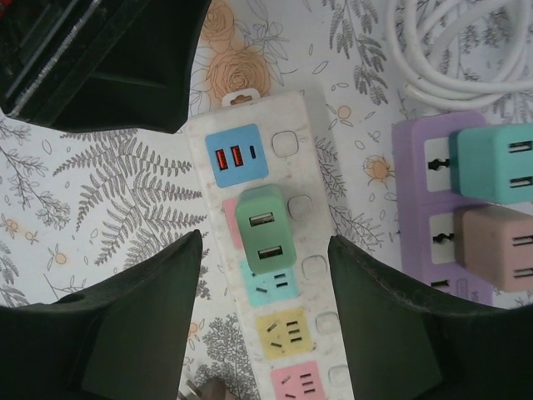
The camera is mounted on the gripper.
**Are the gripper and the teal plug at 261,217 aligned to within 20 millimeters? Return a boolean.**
true

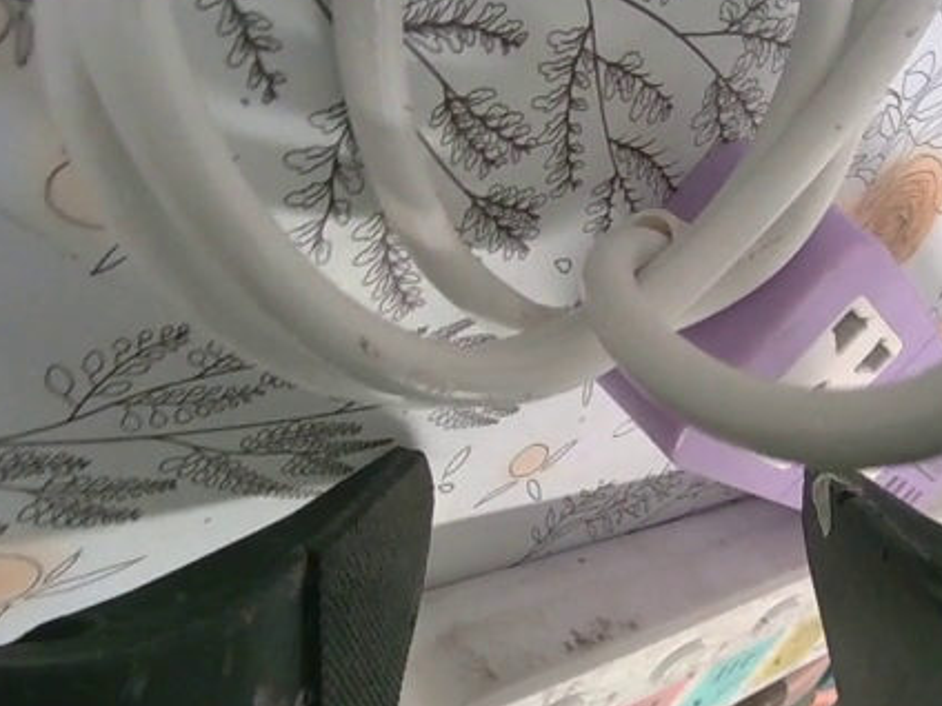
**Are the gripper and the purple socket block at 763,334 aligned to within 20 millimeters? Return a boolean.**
false

